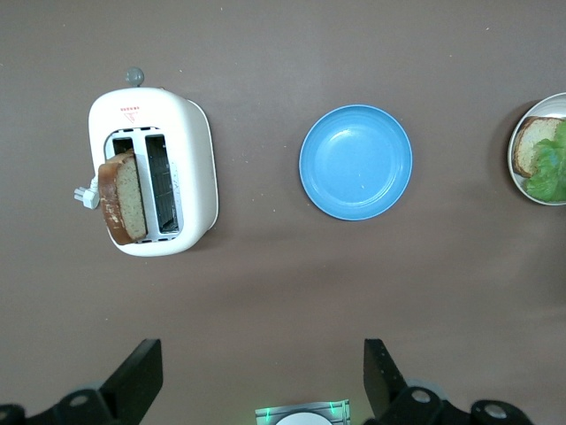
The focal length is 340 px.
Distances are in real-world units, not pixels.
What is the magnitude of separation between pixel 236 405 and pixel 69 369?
339 millimetres

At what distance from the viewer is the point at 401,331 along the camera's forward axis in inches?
26.98

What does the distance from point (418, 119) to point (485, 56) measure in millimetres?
157

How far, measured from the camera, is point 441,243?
0.655 meters

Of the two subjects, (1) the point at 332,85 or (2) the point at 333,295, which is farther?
(2) the point at 333,295

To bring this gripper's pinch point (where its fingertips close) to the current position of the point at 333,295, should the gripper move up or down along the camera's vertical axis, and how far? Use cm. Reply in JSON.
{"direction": "down", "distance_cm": 9.1}

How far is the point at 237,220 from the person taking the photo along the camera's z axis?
629mm

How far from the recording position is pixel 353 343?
68.5 centimetres

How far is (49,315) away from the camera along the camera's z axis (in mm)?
647

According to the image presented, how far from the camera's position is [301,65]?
58.4cm

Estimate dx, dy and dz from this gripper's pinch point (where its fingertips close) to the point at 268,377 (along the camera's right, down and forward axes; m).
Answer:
(-0.025, 0.265, 0.528)

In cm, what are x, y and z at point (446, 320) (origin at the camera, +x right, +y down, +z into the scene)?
(32.2, 20.9, 68.5)

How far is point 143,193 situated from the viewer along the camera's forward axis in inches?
17.90

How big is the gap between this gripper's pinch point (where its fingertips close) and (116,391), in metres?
0.069

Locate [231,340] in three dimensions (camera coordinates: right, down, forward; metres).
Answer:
(-0.107, 0.244, 0.673)

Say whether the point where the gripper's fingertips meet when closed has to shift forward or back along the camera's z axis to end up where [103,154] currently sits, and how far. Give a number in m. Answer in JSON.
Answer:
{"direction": "forward", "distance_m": 0.274}

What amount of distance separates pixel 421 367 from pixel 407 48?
2.019ft

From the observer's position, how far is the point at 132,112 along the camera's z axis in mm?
429

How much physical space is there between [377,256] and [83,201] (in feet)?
1.759

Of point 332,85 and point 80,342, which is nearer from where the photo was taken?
point 332,85

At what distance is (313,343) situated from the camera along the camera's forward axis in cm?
68.2

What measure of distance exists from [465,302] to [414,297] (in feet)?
0.350

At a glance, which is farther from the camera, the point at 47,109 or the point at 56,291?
the point at 56,291

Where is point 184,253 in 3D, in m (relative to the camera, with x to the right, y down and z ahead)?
(-0.188, 0.069, 0.636)

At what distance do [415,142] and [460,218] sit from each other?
17.1 centimetres
